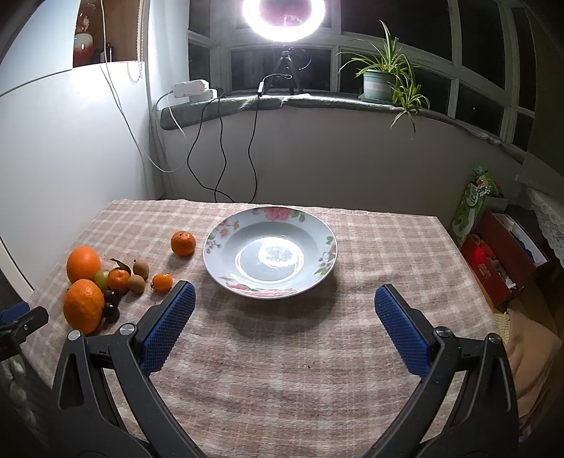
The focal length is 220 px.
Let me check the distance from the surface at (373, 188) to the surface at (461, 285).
49.0 cm

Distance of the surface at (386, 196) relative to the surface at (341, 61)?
94.2 cm

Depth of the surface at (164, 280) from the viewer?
24.7 cm

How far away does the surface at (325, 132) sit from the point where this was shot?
59.7 cm

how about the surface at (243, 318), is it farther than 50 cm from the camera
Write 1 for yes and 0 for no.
0

